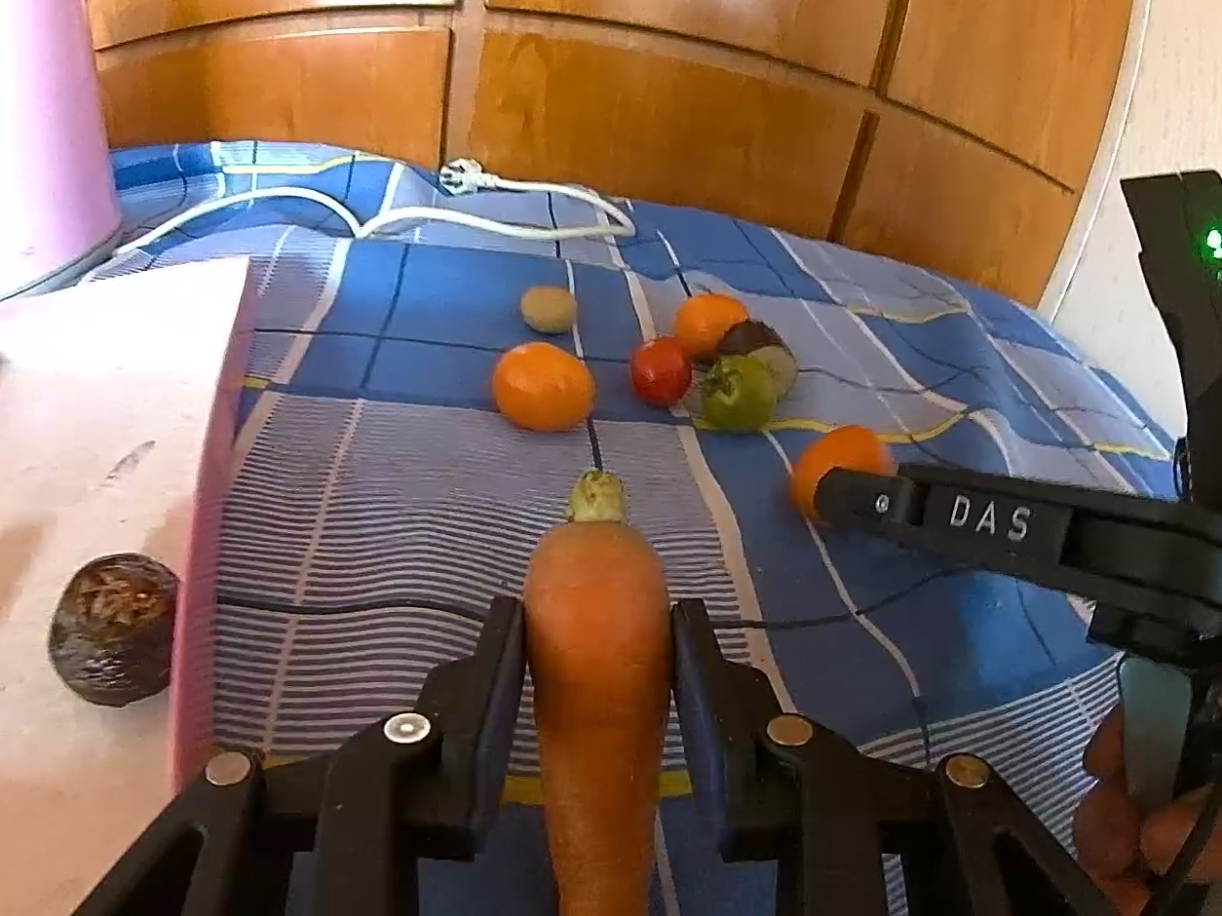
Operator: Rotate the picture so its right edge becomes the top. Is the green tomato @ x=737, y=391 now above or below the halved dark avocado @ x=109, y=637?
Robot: above
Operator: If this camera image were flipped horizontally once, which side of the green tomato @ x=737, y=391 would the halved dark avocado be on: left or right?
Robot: right
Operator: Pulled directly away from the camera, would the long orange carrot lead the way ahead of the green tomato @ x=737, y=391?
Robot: no
